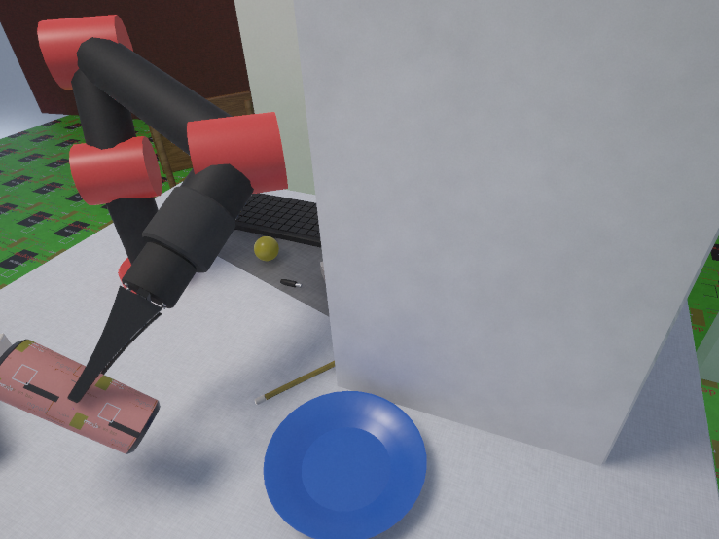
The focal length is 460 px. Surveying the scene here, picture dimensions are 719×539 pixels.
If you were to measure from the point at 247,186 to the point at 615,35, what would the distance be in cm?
35.2

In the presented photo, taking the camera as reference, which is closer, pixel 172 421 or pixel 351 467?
pixel 351 467

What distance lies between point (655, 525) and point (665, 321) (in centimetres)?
21.2

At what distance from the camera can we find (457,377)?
47.3 centimetres

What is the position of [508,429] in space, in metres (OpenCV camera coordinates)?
(0.161, 0.173, 0.489)

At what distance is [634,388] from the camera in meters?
0.396

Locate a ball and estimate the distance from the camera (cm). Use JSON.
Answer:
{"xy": [266, 248], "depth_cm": 76.7}

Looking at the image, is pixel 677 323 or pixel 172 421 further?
pixel 677 323

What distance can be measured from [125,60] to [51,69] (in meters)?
0.119

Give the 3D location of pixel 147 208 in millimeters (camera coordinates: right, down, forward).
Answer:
(-314, -90, 674)

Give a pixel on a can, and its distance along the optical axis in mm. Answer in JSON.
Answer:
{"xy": [51, 386], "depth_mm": 386}

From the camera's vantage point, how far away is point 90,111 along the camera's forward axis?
24.09 inches

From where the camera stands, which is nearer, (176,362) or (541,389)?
(541,389)

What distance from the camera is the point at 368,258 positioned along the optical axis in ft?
1.407

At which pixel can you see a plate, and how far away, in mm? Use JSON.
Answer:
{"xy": [344, 466], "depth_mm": 475}

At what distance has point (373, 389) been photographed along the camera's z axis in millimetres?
542

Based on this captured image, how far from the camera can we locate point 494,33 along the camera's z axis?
0.937 feet

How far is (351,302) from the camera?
1.545ft

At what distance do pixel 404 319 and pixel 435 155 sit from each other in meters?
0.176

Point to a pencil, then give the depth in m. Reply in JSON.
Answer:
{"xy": [294, 382], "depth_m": 0.565}

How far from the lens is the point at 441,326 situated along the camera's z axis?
0.442 meters
